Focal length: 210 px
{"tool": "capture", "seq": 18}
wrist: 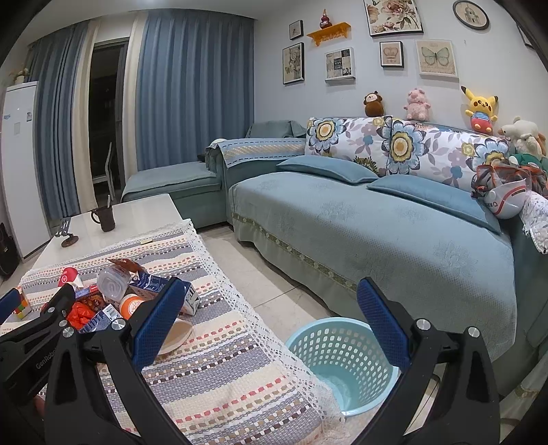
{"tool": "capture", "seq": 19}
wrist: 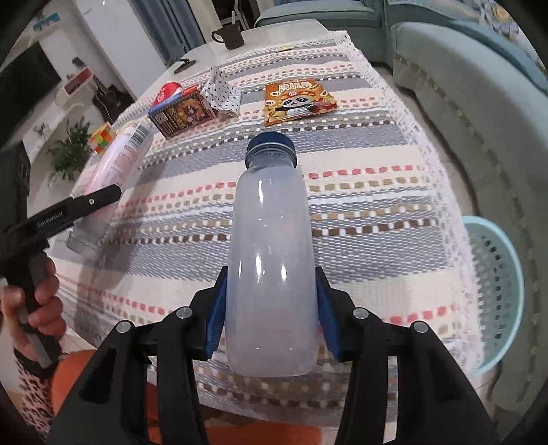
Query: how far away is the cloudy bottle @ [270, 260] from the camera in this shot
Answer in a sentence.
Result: The depth is 93 mm.
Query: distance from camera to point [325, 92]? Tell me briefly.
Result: About 223 mm.
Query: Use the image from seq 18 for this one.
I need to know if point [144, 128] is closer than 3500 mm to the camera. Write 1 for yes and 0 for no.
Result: 1
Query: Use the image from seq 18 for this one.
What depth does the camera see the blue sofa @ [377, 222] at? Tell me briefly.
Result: Depth: 641 mm.
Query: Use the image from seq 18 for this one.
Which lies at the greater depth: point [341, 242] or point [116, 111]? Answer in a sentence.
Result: It would be point [116, 111].
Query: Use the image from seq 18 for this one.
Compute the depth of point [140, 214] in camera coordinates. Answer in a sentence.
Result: Its depth is about 825 mm.
